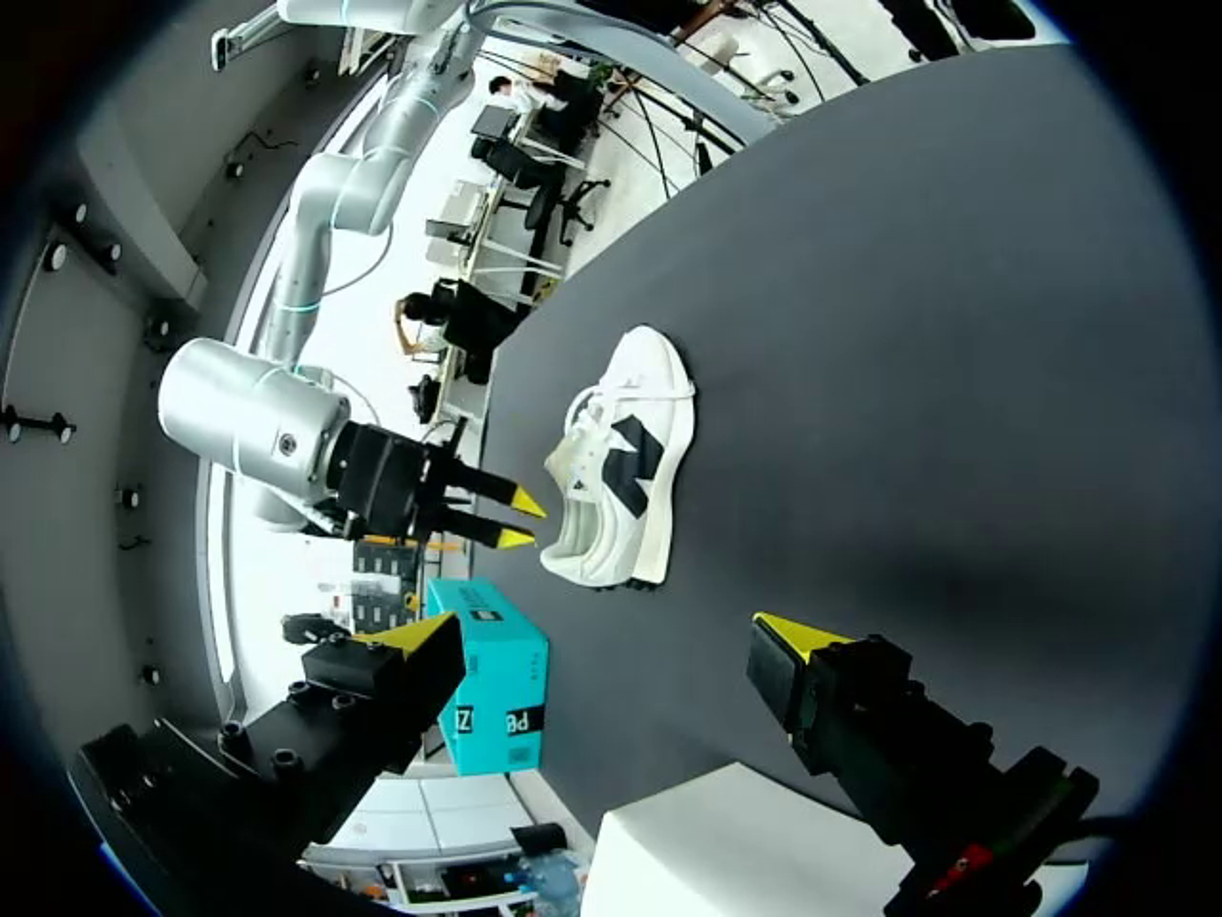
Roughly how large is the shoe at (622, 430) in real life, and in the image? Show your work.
True size ≈ 27.9 cm
Edges: (592, 585), (643, 326)
Size in the image = √((643 - 592)² + (585 - 326)²) = 264 px
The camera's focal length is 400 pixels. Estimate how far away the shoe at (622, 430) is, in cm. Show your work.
Depth = focal length · true size / size in the image = 400 · 27.9 / 264 = 42.3 cm
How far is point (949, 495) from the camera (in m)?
0.19
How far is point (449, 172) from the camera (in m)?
3.14
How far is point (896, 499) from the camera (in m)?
0.22
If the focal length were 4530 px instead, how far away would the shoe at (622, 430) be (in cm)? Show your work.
Depth = focal length · true size / size in the image = 4530 · 27.9 / 264 = 478.7 cm
